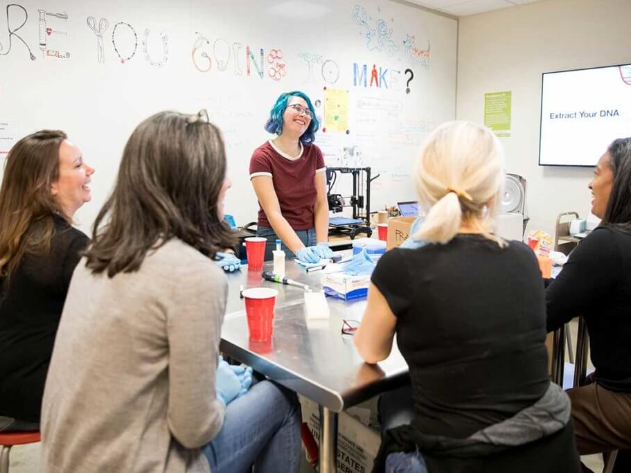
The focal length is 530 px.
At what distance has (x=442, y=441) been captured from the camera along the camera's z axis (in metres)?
1.06

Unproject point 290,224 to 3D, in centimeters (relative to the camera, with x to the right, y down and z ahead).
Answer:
(-13, -6, 268)

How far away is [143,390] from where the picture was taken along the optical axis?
986 millimetres

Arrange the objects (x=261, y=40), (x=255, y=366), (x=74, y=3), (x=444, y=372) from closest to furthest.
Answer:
(x=444, y=372) → (x=255, y=366) → (x=74, y=3) → (x=261, y=40)

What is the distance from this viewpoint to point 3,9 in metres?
2.66

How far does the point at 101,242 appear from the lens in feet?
3.44

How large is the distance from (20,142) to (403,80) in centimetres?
384

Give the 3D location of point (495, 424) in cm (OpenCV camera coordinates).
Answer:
(36, 37, 104)

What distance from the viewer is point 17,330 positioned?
4.52 ft

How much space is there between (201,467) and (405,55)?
4.40 meters

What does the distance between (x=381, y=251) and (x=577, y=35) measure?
3.50m

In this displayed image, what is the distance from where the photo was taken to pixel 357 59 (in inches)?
172

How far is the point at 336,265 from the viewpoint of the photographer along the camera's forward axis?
210 cm

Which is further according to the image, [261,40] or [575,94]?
[575,94]

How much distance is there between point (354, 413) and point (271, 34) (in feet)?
9.49

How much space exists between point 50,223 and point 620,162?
1611mm

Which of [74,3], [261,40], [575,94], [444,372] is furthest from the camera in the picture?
[575,94]

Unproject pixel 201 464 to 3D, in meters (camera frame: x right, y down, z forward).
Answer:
(-0.23, 0.47, 1.09)

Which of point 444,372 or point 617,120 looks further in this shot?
point 617,120

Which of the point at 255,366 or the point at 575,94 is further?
the point at 575,94

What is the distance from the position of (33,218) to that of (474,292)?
1.15m

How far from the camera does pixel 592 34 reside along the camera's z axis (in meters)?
4.39

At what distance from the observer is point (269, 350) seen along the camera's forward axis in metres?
1.34
